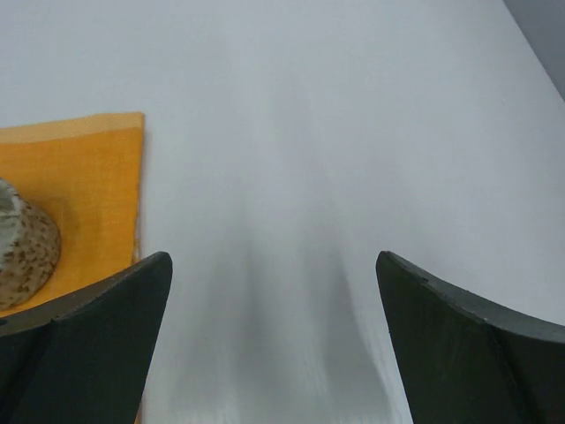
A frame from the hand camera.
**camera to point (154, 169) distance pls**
227 millimetres

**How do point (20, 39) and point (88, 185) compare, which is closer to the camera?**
Point (88, 185)

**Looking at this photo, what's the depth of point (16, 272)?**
170 millimetres

